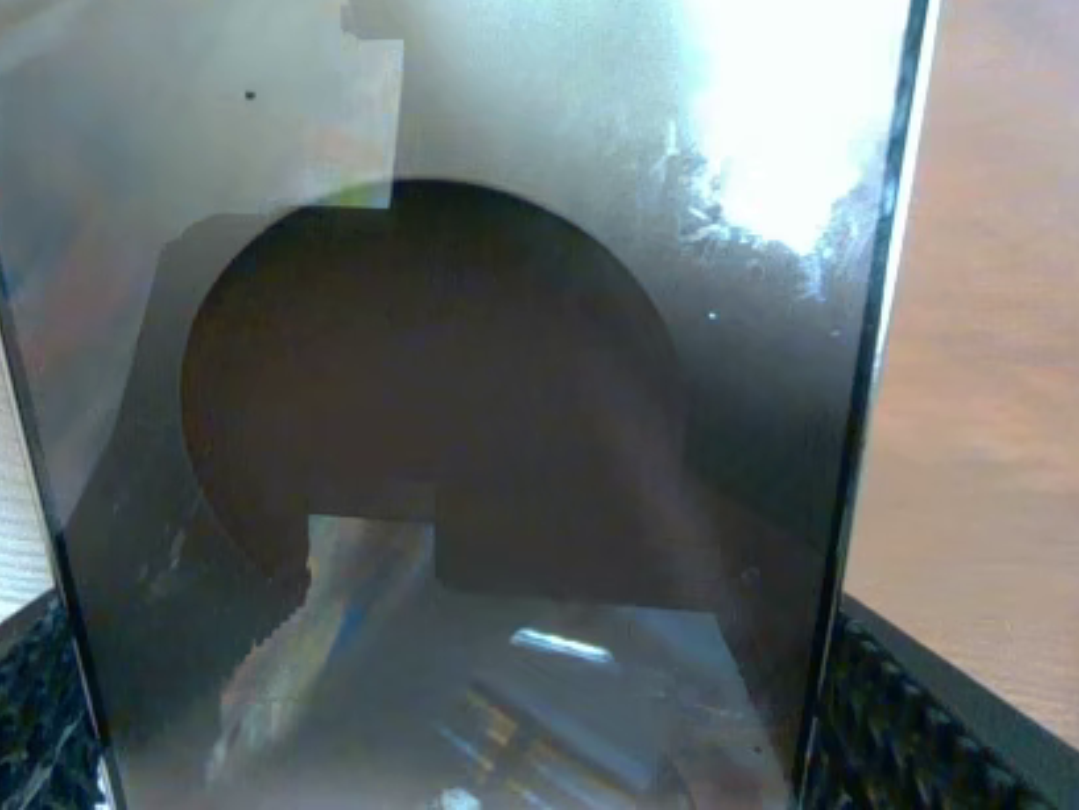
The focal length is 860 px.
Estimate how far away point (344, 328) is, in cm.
7.7
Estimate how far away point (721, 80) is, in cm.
6.9
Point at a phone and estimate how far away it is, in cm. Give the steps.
Location: (433, 133)
Endpoints: (1, 333), (879, 333)
Size in pixels = 879 - 1 = 878 px
Actual size: about 8.0 cm
Depth = focal length * actual size / size in pixels = 860 * 8.0 / 878 = 7.8 cm
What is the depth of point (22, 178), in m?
0.075
